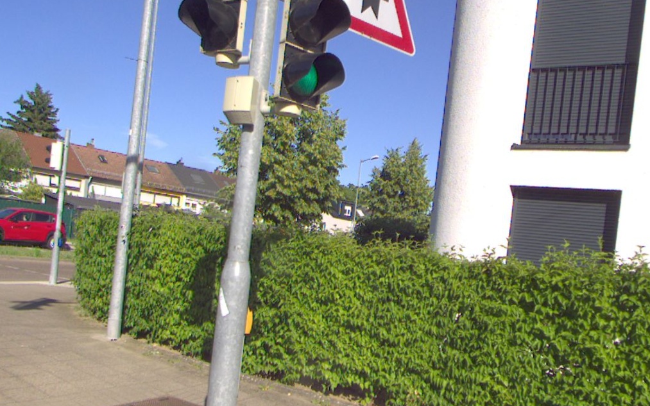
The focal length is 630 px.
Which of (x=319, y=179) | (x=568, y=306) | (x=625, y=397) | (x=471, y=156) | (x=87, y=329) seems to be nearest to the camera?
(x=625, y=397)

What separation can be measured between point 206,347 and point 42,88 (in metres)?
80.9

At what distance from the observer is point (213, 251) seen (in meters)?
6.88

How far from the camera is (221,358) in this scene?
6.99 m

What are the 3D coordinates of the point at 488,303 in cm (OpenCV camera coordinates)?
(134, 79, 509)

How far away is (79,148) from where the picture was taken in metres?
62.7

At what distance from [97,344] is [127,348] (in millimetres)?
346

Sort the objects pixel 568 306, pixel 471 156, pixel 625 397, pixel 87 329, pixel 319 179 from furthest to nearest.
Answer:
pixel 319 179 → pixel 471 156 → pixel 87 329 → pixel 568 306 → pixel 625 397

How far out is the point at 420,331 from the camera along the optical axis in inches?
212

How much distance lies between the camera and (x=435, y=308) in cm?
534

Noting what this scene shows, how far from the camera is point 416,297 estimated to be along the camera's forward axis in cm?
543

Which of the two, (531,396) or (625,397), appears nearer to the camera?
(625,397)

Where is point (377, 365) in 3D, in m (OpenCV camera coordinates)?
(0.48, 1.41, 5.58)

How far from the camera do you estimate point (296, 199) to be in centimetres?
2103

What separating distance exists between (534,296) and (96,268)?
6.18 m

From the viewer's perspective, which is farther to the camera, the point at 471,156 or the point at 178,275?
the point at 471,156

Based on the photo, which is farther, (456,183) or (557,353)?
(456,183)

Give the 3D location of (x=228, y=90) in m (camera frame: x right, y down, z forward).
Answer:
(-0.49, -0.55, 3.36)

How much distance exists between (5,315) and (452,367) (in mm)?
6166

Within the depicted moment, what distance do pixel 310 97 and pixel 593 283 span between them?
2.68 metres

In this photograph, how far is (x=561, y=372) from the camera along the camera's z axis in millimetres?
5047

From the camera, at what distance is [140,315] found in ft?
25.1

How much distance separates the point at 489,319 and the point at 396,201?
2634 centimetres
